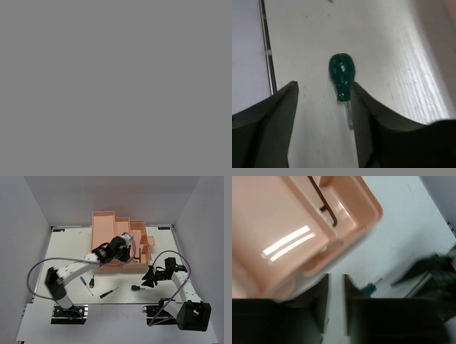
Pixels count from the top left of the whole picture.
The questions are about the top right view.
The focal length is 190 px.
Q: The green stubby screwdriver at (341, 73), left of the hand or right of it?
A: Right, judging by the image.
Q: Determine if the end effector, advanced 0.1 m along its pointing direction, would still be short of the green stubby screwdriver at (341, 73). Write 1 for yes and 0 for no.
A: 0
